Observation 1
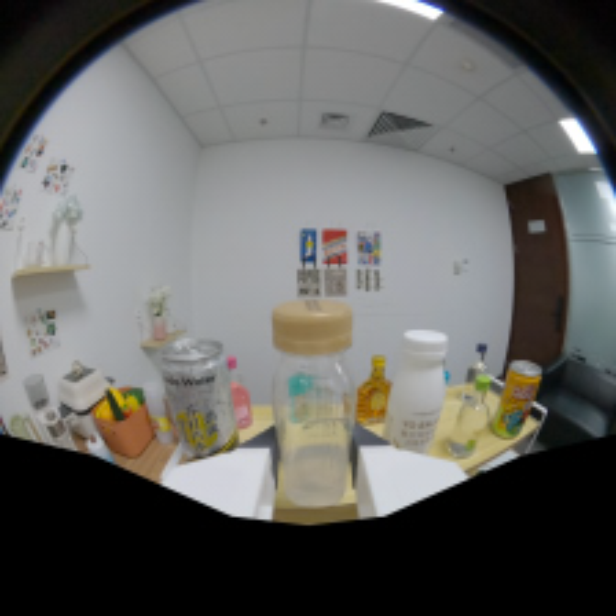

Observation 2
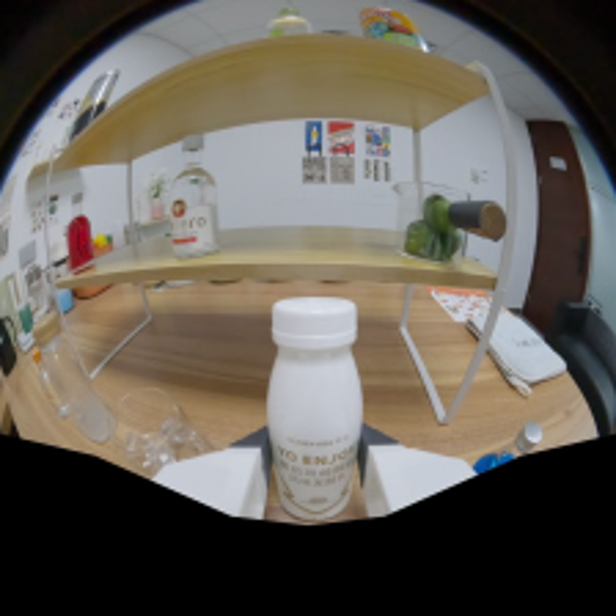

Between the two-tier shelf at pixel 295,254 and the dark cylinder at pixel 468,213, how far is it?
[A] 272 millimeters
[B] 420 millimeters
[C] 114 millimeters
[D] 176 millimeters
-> C
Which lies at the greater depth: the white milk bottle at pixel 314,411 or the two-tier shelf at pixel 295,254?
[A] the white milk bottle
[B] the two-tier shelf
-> B
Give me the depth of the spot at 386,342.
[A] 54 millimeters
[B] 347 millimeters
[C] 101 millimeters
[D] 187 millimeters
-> B
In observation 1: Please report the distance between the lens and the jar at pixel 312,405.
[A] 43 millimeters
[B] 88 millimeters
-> B
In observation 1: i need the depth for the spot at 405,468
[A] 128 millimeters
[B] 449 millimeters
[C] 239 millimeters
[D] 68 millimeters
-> D
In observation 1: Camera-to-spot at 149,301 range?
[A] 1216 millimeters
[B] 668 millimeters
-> A
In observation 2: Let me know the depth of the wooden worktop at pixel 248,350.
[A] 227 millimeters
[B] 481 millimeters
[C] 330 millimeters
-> C
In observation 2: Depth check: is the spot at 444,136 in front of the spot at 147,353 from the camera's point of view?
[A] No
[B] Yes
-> A
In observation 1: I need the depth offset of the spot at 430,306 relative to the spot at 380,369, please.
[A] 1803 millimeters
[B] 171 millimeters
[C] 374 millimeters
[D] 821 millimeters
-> A
